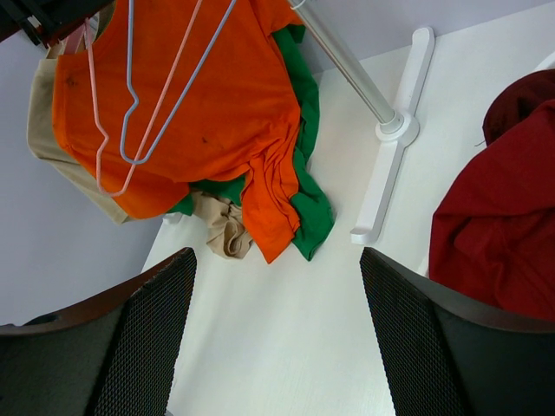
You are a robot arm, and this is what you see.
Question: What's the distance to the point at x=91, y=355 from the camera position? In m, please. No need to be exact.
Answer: 0.07 metres.

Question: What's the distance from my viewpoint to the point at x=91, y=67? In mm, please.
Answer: 462 millimetres.

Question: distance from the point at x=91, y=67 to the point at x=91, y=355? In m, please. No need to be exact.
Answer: 0.51 metres.

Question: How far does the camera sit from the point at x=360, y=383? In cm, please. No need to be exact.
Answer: 40 centimetres.

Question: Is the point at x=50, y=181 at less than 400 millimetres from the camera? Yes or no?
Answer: No.

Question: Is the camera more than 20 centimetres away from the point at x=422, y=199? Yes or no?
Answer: Yes.

